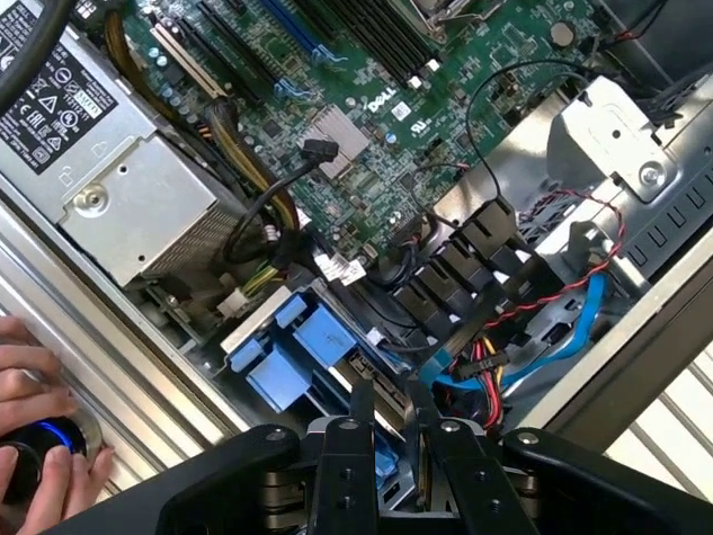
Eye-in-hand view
- the surface at (478, 479) distance from viewpoint: 3in
- the surface at (319, 312) distance from viewpoint: 9in
- the surface at (68, 150) distance from viewpoint: 8in
